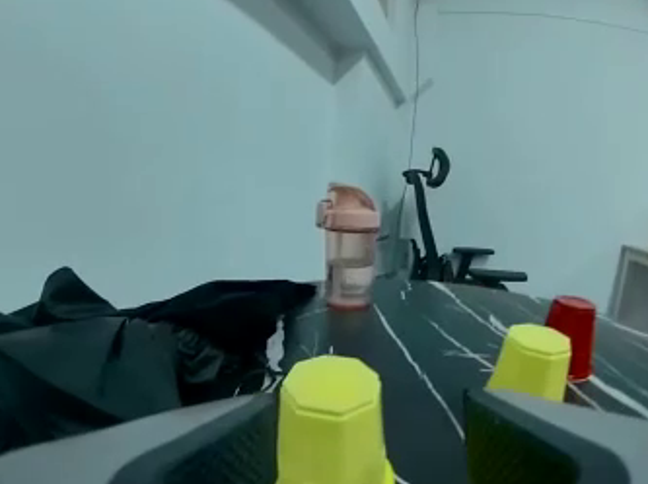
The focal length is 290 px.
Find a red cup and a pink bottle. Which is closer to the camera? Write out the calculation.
Red cup: pixel (573, 315), depth ~ 25.6 cm
Pink bottle: pixel (347, 218), depth ~ 40.6 cm
Depths: 25.6 < 40.6
Closer: red cup
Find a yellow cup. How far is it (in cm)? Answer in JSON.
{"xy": [534, 362], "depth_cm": 17.2}
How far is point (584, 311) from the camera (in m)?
0.253
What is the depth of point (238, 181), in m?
0.637
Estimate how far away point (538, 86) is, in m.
1.424
